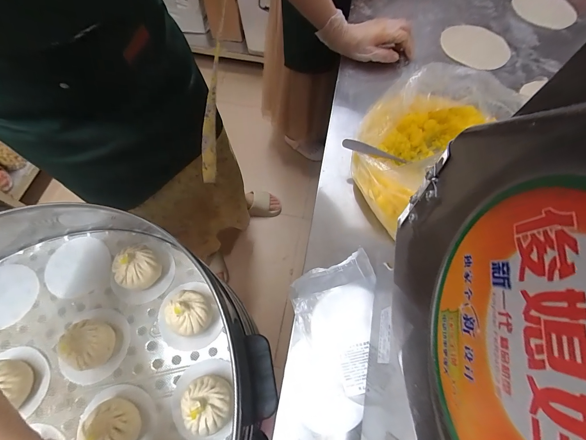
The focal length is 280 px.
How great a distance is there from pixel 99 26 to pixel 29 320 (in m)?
0.427

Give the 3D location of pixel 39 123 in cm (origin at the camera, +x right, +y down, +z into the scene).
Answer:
(-37.6, -14.3, 42.3)

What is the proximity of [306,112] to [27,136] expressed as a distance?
2.769 ft

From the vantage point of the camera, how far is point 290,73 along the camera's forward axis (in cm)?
99.7

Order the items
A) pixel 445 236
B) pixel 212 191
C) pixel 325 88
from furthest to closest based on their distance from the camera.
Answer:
pixel 325 88
pixel 212 191
pixel 445 236

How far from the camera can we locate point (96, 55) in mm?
400

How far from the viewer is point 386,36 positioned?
513mm

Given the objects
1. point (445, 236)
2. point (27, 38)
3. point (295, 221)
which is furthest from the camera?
point (295, 221)

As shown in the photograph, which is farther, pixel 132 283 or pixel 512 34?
pixel 512 34

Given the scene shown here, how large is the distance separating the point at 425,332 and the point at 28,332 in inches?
20.98

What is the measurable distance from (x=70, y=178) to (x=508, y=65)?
87.4cm

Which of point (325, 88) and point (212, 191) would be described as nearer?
point (212, 191)

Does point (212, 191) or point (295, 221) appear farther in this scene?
point (295, 221)

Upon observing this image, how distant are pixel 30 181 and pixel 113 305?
3.695 feet

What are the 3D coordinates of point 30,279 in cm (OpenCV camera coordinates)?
(-40.6, 9.2, 44.1)

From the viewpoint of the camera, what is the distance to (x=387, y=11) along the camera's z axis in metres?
0.659

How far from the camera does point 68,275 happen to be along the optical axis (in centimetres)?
44.2

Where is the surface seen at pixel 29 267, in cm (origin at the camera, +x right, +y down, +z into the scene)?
(-41.4, 7.4, 44.9)

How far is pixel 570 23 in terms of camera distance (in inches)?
24.15

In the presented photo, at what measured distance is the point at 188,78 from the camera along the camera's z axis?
0.563 metres

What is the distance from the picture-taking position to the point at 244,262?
1192 millimetres

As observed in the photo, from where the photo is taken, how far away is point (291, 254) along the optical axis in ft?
3.914

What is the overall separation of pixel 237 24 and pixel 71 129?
136.2cm
